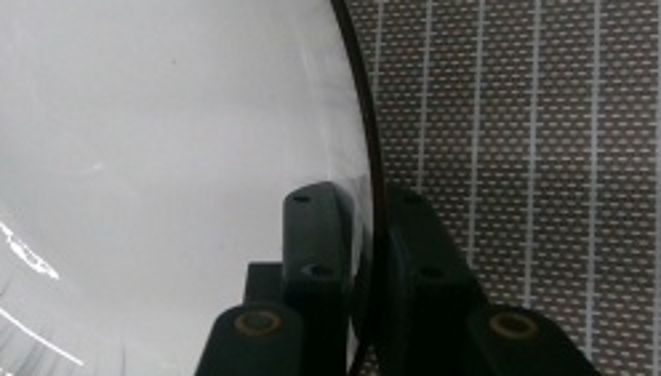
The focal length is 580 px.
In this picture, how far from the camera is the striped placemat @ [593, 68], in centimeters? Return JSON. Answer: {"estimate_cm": 13.2}
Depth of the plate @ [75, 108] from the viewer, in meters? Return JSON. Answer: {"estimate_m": 0.145}
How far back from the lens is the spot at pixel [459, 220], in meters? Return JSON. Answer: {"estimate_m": 0.138}
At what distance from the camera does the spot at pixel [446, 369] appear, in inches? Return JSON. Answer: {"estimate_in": 2.9}
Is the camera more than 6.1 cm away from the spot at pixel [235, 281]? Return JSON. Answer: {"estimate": true}
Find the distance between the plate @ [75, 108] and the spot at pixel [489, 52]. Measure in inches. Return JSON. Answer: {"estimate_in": 4.1}
